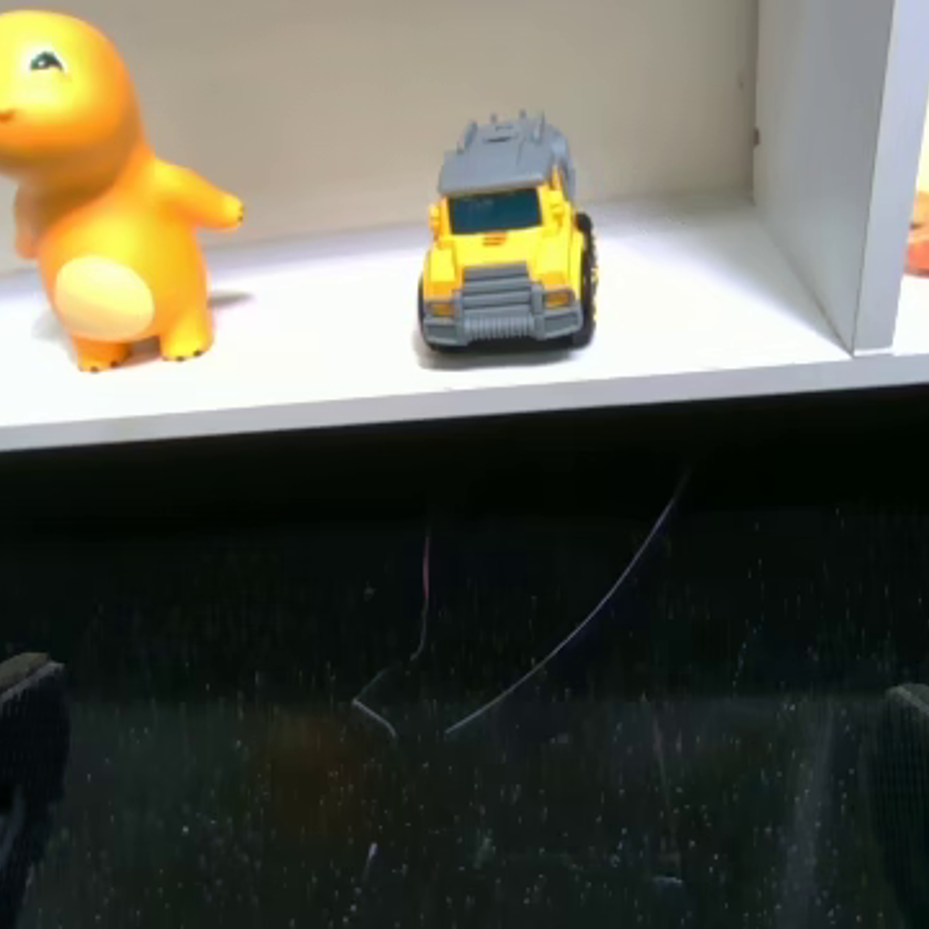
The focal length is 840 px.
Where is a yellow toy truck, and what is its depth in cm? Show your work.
Pixel: (509, 274)
Endpoints: (432, 232), (592, 232)
Size in pixels = 592 - 432 = 160 px
Actual size ≈ 5.8 cm
Distance = focal length × actual size / size in pixels = 840 × 5.8 / 160 = 30.4 cm
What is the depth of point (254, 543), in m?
0.40
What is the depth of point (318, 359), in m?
0.34
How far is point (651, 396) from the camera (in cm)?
29.2
